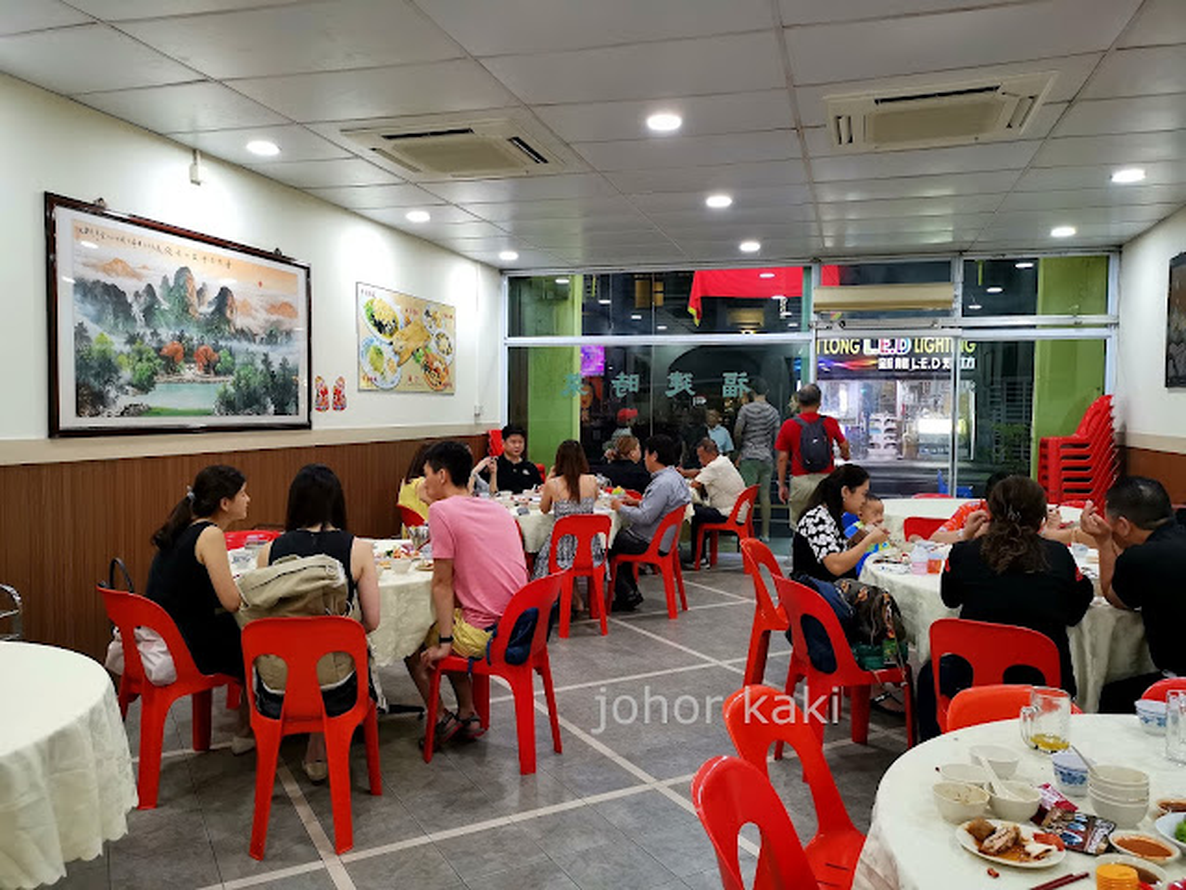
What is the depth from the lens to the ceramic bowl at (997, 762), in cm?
183.9
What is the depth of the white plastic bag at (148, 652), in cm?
333.4
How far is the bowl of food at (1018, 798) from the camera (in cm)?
166.4
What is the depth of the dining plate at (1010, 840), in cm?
152.8
